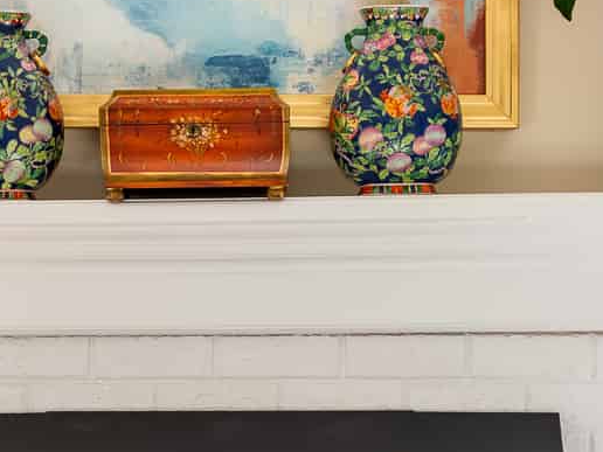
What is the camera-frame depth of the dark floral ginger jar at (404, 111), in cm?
305.5
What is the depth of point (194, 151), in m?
2.977
